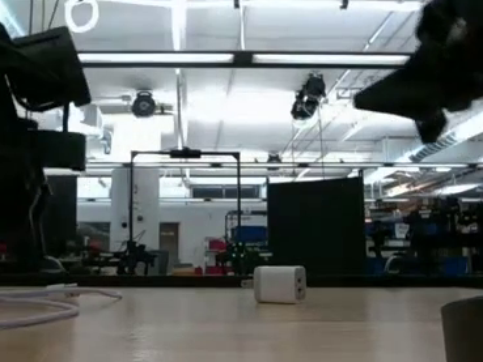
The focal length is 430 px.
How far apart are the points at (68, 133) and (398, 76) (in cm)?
32.0
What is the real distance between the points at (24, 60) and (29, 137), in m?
0.072
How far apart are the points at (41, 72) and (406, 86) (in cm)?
34.4
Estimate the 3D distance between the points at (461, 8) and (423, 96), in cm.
8.0
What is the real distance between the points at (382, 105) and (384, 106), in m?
0.002
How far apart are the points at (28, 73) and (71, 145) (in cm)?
7.6
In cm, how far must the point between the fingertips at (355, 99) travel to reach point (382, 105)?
2.6
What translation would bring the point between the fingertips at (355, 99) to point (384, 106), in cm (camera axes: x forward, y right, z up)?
-0.8, 2.5, -0.9
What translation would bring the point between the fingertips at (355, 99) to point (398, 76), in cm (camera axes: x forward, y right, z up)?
-2.0, 3.4, 1.7
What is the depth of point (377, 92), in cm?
41.1
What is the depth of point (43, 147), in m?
0.406
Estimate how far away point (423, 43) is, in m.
0.390
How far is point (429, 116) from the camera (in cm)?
41.9
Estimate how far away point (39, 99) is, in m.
0.422
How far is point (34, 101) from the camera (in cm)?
42.1
